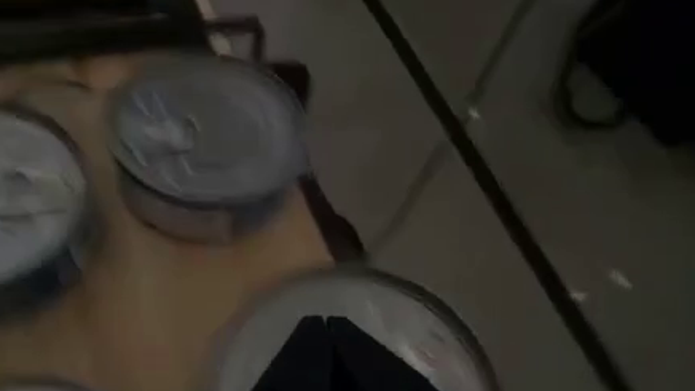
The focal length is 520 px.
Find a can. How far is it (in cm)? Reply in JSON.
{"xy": [204, 114], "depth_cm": 21.8}
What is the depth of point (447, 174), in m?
1.56
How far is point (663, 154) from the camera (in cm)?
175.4
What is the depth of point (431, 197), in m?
1.51
